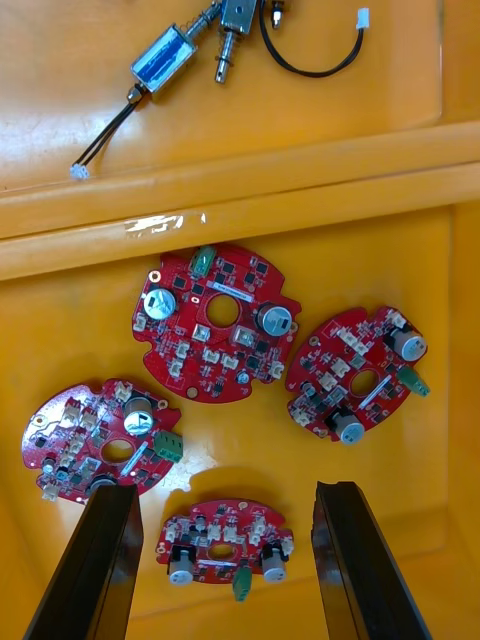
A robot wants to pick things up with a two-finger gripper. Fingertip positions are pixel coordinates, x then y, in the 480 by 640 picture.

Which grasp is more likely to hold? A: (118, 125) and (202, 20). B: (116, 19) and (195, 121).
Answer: B

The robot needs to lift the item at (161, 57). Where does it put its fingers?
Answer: [[128, 38], [186, 104]]

